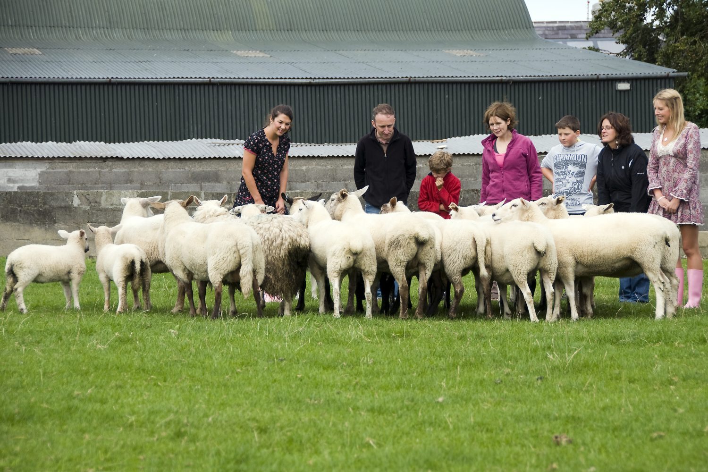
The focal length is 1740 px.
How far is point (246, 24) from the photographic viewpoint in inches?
2279

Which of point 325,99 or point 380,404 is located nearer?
point 380,404

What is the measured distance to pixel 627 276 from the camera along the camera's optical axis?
59.9 ft

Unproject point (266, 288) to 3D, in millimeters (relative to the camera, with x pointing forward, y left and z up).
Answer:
(18594, 931, -563)

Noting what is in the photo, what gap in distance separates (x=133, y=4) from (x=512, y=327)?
1676 inches

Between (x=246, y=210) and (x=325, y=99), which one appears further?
(x=325, y=99)

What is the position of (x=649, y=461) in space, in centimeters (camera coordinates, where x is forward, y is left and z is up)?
(903, -154, -117)

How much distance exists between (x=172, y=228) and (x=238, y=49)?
35.8 metres

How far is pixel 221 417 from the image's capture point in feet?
34.9

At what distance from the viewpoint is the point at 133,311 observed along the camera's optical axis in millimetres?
19328

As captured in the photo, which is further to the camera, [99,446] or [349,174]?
[349,174]

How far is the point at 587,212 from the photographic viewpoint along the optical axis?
19.8 meters

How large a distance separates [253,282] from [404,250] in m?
1.60

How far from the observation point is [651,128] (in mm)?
49594

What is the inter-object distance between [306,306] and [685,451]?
489 inches

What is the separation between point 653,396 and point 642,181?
29.1 feet

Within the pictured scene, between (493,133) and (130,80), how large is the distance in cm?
2695

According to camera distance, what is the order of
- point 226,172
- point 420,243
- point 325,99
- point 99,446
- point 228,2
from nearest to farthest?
point 99,446
point 420,243
point 226,172
point 325,99
point 228,2

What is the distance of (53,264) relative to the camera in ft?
63.0

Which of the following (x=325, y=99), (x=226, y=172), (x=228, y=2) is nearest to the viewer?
(x=226, y=172)

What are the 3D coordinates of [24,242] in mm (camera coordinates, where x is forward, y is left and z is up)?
(31375, 5950, -124)

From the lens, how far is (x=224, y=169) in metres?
36.2

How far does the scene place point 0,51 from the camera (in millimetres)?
49437
